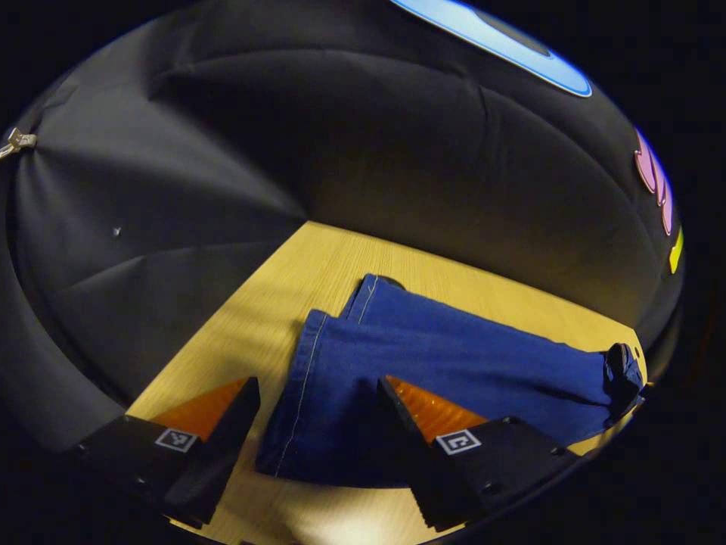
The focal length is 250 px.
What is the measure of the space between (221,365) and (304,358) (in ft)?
0.22

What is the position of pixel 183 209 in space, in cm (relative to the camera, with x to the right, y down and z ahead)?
(-27.0, -11.4, 28.4)

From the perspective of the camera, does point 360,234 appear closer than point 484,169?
No

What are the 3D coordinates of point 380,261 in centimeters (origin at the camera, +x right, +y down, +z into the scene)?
(2.5, -1.8, 35.0)

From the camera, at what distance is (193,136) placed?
230 mm

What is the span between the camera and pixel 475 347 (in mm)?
233

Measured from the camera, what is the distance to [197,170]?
0.866 feet

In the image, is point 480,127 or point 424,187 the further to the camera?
point 424,187

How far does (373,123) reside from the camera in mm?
233

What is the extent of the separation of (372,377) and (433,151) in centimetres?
28.0

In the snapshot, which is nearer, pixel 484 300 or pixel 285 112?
pixel 285 112

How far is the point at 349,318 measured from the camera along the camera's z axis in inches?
9.10

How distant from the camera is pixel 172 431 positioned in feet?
0.17

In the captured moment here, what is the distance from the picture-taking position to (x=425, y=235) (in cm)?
37.4

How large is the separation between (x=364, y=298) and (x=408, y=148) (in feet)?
0.69

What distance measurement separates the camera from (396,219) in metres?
0.36

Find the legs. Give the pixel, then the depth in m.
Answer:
[465,355], 0.219 m

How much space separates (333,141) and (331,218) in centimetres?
15.0
